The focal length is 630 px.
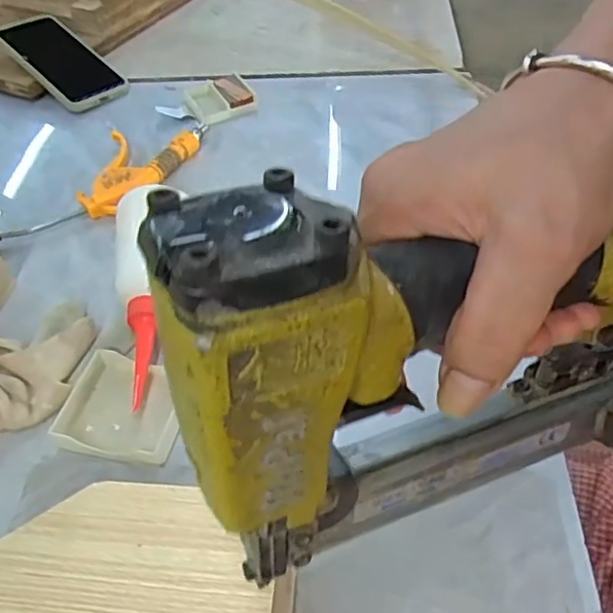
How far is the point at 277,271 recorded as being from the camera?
138 mm

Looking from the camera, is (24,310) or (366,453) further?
(24,310)

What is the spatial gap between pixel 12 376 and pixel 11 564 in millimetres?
184

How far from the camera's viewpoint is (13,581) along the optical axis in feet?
0.841

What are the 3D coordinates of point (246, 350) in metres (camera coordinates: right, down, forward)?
(-0.014, 0.010, 0.143)

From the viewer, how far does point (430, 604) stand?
12.51 inches

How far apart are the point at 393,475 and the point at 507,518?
0.151 meters

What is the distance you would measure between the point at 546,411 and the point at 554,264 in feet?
0.366

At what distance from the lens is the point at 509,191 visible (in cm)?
17.0

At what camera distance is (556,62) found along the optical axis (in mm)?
184

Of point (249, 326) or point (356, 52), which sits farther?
point (356, 52)

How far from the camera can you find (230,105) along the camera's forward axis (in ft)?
2.171

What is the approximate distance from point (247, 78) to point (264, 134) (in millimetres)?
113

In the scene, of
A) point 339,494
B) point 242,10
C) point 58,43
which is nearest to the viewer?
point 339,494

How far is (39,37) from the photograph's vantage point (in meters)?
0.728

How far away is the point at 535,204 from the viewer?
16.6 centimetres

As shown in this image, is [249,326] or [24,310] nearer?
[249,326]

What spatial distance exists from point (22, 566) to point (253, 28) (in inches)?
28.94

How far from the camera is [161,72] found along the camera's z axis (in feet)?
2.442

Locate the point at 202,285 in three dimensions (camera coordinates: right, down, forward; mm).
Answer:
(-22, -5, 133)

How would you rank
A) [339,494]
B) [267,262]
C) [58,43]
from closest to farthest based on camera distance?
[267,262]
[339,494]
[58,43]

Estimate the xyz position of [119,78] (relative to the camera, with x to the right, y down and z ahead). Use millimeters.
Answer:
(-219, -267, 719)

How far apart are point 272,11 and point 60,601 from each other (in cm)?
79.6
